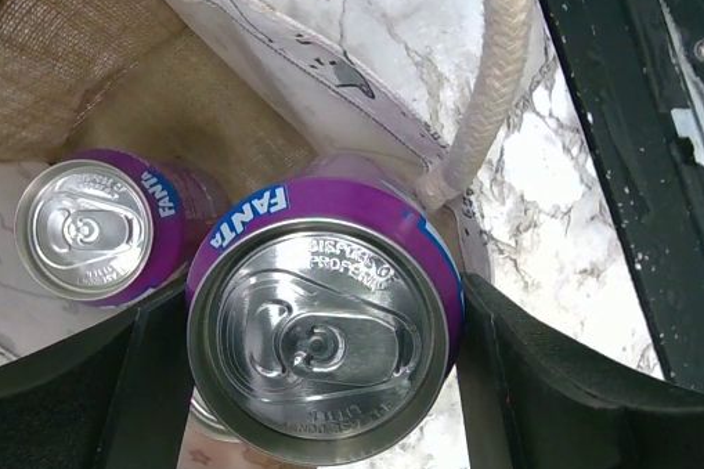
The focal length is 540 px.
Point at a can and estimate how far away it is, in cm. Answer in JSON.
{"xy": [327, 298], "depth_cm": 11.3}
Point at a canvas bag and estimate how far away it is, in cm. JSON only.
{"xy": [158, 62], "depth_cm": 31.4}
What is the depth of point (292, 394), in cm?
11.7
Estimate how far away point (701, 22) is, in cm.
31.1
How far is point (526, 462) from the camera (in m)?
0.088
